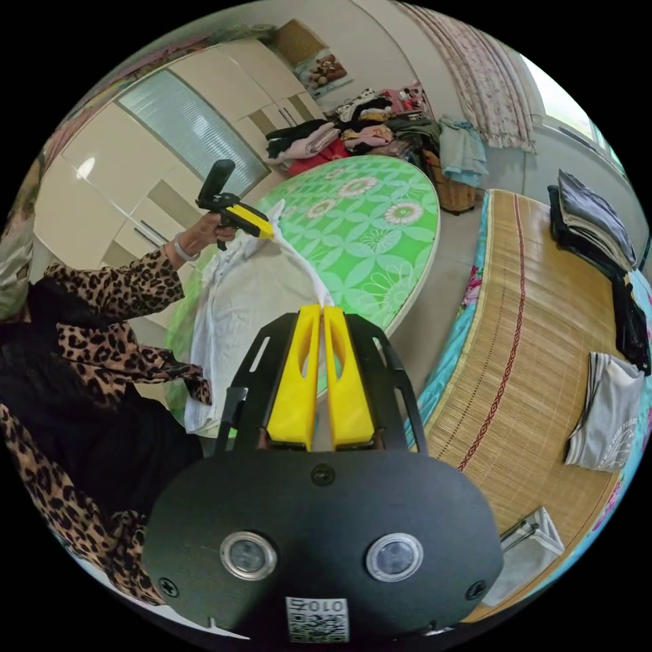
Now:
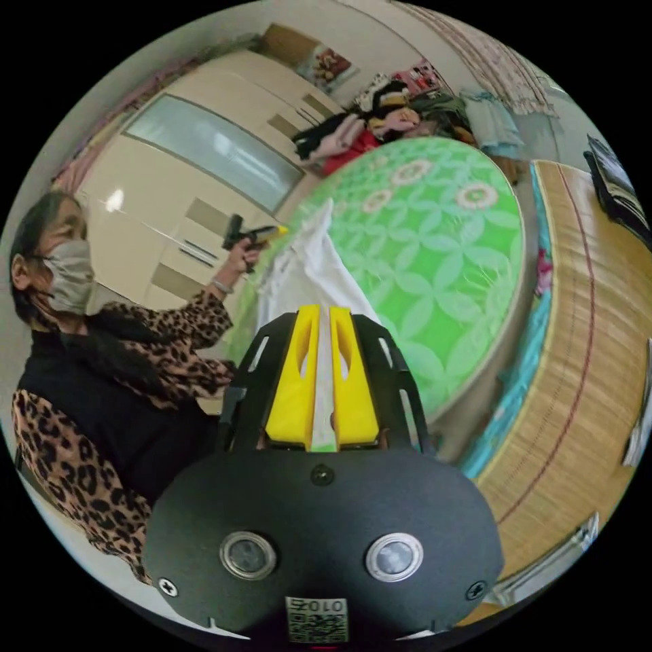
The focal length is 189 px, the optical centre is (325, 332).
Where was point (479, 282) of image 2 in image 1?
[382, 283]
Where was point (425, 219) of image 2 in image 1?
[354, 228]
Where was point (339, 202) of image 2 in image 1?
[291, 204]
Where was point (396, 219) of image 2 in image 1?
[331, 226]
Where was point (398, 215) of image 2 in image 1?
[333, 223]
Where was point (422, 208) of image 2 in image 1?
[354, 219]
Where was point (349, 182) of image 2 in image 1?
[304, 187]
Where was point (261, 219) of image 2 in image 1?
hidden
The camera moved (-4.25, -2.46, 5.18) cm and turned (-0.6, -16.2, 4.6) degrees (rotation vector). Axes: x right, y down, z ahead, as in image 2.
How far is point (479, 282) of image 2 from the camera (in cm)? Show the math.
Match in image 1: (382, 283)
Lens distortion: too large to triangulate
Estimated depth: about 19.1 cm
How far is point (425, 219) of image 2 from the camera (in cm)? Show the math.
Match in image 1: (354, 228)
Lens distortion: too large to triangulate
Estimated depth: about 28.6 cm
